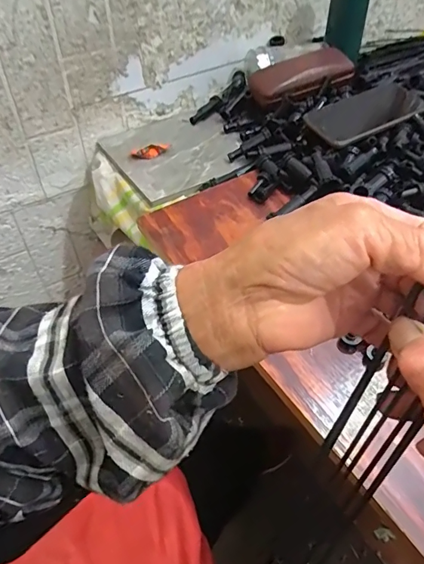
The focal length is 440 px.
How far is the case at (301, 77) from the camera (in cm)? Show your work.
Edges: (250, 92), (350, 60)
Actual span: about 15.6 cm
Span in the image = sqrt((350 - 250)^2 + (92 - 60)^2) = 105 px
Distance from the camera = focal length * actual span / span in the image = 440 * 15.6 / 105 = 65.4 cm
